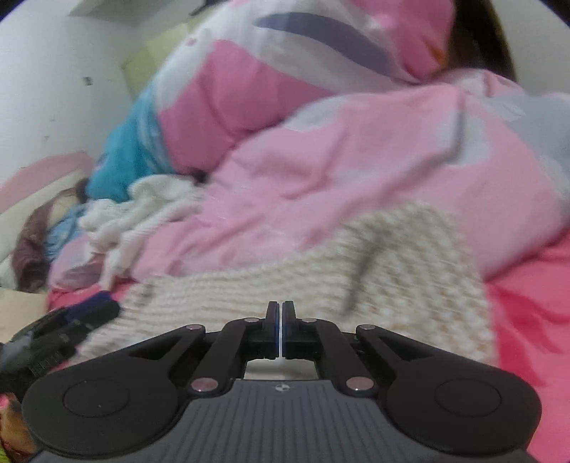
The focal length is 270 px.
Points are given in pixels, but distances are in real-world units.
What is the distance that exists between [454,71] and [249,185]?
1.494 feet

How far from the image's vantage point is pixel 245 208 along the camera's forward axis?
34.0 cm

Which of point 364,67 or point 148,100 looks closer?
point 364,67

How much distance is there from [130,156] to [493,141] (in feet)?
2.24

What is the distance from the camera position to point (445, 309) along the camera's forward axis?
0.13 meters

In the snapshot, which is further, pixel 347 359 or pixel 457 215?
pixel 457 215

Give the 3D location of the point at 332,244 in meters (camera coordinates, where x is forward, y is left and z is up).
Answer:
(0.207, -0.039, 0.000)

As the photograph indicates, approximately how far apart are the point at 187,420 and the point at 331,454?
3.0cm

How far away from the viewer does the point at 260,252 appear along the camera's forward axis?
269 millimetres

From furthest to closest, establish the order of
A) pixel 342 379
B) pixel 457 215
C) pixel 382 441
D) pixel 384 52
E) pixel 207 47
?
pixel 207 47 > pixel 384 52 > pixel 457 215 > pixel 342 379 > pixel 382 441

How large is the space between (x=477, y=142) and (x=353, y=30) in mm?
237

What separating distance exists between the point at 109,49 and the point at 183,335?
8.324 ft

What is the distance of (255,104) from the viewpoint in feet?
1.26

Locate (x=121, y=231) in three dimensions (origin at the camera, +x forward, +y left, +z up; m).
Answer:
(0.453, 0.318, 0.026)

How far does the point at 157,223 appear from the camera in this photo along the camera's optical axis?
0.41 m

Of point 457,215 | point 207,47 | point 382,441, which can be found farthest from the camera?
point 207,47

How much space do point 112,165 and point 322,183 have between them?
590 millimetres

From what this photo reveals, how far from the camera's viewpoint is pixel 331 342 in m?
0.08

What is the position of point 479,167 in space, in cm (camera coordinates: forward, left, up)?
(19.9, -19.1, 7.5)

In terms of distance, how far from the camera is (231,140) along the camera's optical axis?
452 millimetres

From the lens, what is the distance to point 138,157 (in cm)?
53.0

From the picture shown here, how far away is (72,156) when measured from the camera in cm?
111.9
